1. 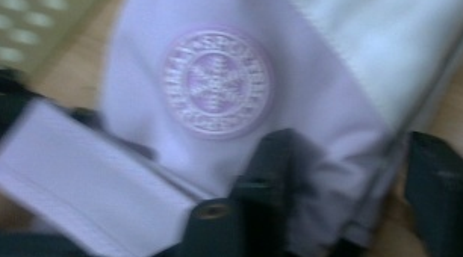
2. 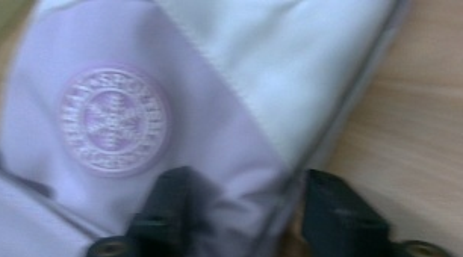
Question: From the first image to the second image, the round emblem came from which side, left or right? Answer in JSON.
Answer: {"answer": "right"}

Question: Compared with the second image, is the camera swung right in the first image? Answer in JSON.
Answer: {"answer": "no"}

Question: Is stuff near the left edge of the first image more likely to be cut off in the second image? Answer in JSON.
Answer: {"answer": "yes"}

